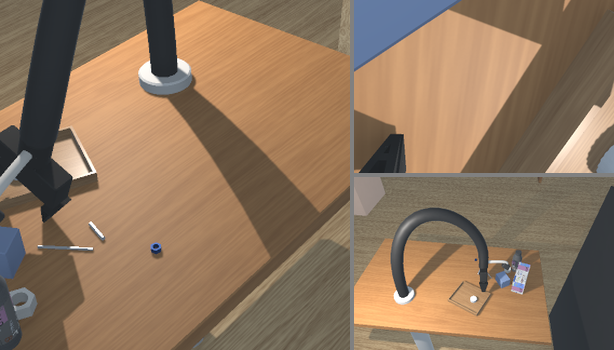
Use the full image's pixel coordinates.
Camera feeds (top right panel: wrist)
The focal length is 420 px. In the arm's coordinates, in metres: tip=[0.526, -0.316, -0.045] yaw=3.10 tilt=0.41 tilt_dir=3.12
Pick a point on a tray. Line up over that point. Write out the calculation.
Tray: at (563, 118)
Going straight down, the gripper lands at: (504, 115)
Offset right in the picture ~ 0.016 m
Offset up in the picture ~ 0.002 m
Picture right, in the arm's axes = (cos(yaw), sin(yaw)) = (cos(3.10), sin(3.10)) = (-0.999, 0.042)
Picture up, in the arm's axes = (-sin(yaw), cos(yaw)) = (-0.042, -0.999)
Move = offset right * picture right + offset up * picture up = 0.016 * (-0.999, 0.042) + 0.002 * (-0.042, -0.999) = (-0.016, -0.001) m
Target = tip + move = (0.526, -0.316) + (-0.016, -0.001) = (0.510, -0.317) m
Distance to move = sqrt((-0.016)**2 + (-0.001)**2) = 0.016 m
Lined up before moving (within 0.02 m)? 0.016 < 0.02, so yes
